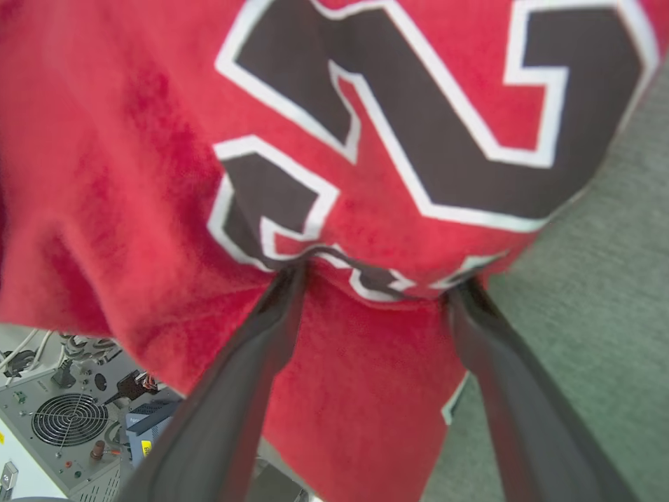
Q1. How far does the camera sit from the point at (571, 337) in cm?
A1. The point at (571, 337) sits about 7.5 centimeters away.

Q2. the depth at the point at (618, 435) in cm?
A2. It's about 7.5 centimeters away.

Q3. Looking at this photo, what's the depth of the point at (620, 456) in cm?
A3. It's roughly 7.6 centimeters from the lens.

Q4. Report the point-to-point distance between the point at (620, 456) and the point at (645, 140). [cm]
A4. Around 7.5 centimeters, point to point.

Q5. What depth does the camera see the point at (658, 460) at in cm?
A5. Estimated at 7.2 centimeters.

